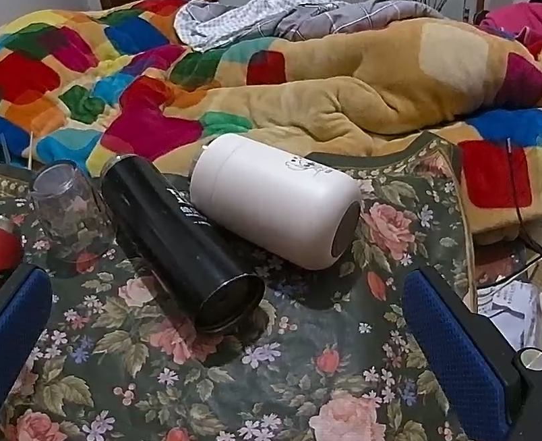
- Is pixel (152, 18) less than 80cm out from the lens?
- No.
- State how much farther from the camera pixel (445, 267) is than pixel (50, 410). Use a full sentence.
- The depth of pixel (445, 267) minus the depth of pixel (50, 410) comes out to 13.4cm.
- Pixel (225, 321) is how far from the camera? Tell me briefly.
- Measured from the camera, pixel (225, 321) is 32.1cm away.
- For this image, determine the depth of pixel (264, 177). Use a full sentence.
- The distance between the camera and pixel (264, 177) comes out to 32.4cm.
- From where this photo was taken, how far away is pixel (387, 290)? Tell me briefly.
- The z-distance from the camera to pixel (387, 290) is 35.7cm.
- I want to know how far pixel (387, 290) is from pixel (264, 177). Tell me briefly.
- Straight-line distance, pixel (387, 290) to pixel (264, 177): 14.8cm.
